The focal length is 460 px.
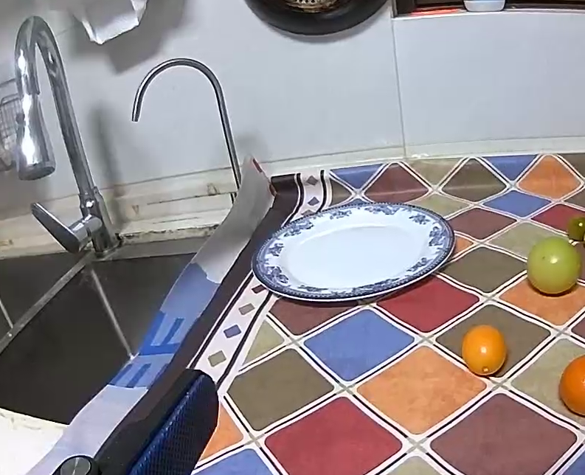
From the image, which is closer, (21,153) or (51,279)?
(21,153)

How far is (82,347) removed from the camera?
0.480 meters

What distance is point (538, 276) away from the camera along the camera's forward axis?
338mm

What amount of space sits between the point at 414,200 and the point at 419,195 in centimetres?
1.7

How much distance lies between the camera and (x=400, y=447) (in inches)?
9.88

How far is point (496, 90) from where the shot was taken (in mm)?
552

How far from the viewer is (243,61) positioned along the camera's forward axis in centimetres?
62.3

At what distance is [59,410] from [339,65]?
1.769ft

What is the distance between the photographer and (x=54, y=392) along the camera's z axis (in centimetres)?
40.7

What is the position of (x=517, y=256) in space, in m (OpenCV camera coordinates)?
(0.222, 0.019, 0.410)

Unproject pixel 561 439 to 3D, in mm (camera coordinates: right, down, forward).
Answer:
(155, 124, 217)

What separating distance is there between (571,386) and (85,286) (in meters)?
0.624

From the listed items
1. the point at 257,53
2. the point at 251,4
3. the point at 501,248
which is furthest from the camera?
the point at 257,53

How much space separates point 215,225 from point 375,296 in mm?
343

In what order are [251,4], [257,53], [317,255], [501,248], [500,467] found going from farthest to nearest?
1. [257,53]
2. [251,4]
3. [317,255]
4. [501,248]
5. [500,467]

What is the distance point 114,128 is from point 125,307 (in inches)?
13.17

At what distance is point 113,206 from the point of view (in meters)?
0.779

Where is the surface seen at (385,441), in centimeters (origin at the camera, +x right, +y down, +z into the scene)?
(5.3, 12.8, 25.9)

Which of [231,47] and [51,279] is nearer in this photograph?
[231,47]

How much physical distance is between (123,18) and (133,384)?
49.1cm

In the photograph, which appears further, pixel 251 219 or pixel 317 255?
pixel 251 219

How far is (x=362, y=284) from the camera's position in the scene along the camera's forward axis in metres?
0.425

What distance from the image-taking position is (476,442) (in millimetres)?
237
